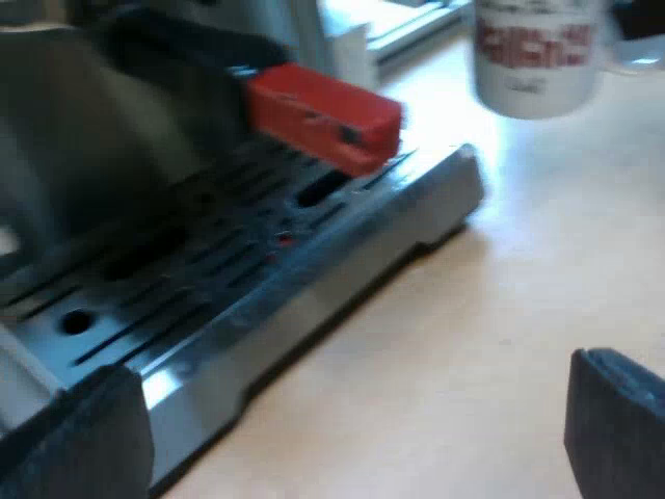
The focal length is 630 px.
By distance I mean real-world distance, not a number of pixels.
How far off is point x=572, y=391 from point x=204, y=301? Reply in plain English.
Approximately 23.1 cm.
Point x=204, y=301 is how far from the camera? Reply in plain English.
It's roughly 31.9 cm from the lens.
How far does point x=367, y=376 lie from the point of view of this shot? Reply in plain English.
Close to 34.6 cm.
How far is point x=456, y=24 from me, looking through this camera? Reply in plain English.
Point x=456, y=24 sits about 68.8 cm away.
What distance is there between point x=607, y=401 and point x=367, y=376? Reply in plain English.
Approximately 24.9 cm.
